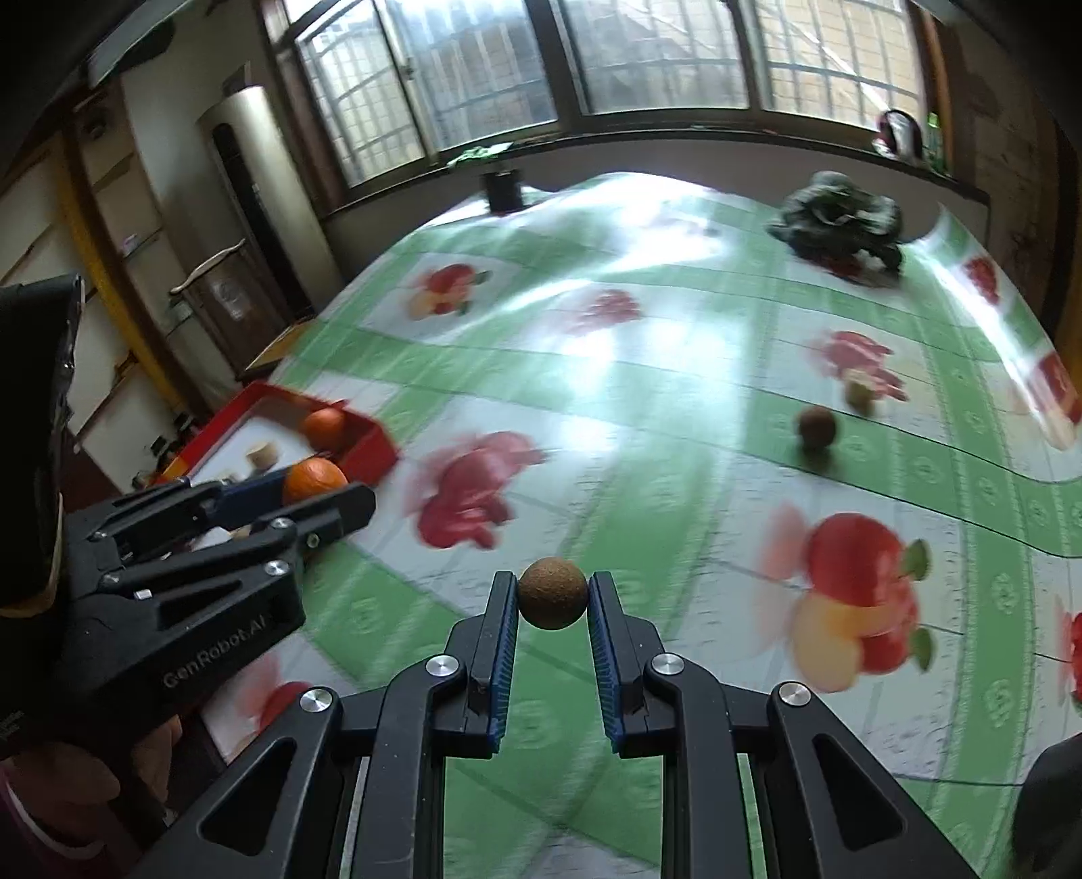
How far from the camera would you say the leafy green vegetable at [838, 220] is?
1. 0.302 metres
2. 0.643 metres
1.
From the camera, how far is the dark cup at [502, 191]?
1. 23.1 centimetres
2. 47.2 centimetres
2.
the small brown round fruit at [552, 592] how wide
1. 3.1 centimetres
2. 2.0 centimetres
2.
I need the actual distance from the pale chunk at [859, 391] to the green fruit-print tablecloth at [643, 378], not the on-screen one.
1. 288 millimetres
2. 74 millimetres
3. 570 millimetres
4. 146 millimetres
4.
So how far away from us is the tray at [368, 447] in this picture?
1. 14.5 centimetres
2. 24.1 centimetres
2.
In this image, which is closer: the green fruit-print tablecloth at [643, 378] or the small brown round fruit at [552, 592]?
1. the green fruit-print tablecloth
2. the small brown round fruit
2.
